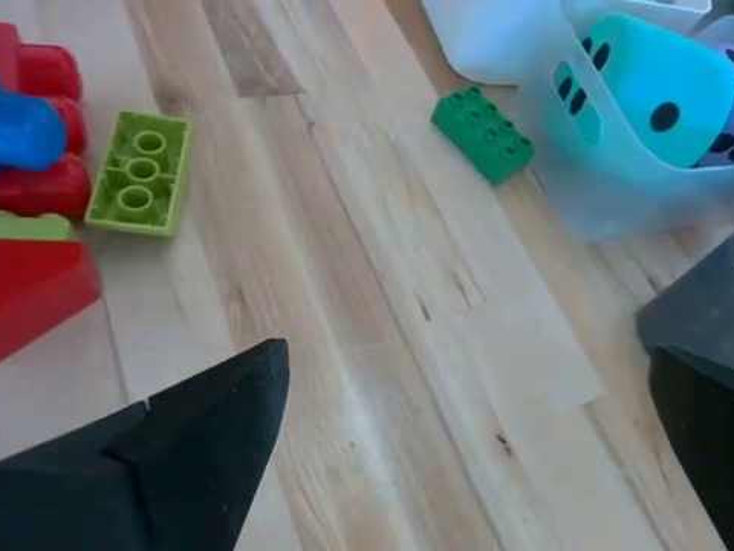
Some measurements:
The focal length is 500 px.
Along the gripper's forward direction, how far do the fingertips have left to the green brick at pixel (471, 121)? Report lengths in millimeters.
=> Approximately 229 millimeters
